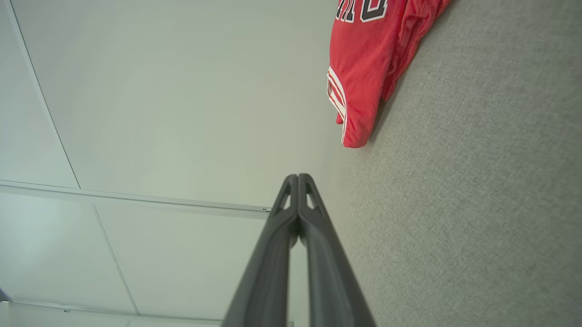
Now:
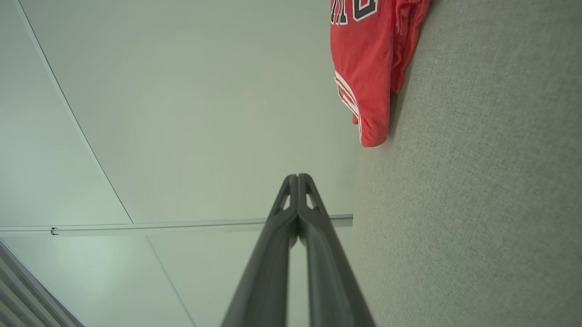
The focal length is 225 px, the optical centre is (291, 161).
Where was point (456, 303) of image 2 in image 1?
[407, 302]
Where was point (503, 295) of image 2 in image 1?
[452, 298]
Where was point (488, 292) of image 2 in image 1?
[439, 295]
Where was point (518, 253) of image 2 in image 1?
[472, 262]
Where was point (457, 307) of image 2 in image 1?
[407, 306]
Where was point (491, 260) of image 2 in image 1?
[447, 266]
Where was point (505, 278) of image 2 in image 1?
[457, 284]
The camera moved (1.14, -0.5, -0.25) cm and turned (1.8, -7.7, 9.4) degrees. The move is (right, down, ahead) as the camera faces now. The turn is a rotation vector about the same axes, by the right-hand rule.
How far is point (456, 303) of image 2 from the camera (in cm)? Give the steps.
Same point in image 1: (407, 302)
Lens distortion: too large to triangulate
Estimated depth ≈ 16.1 cm
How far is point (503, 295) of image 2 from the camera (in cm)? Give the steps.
Same point in image 1: (452, 298)
Lens distortion: too large to triangulate
Estimated depth ≈ 12.4 cm
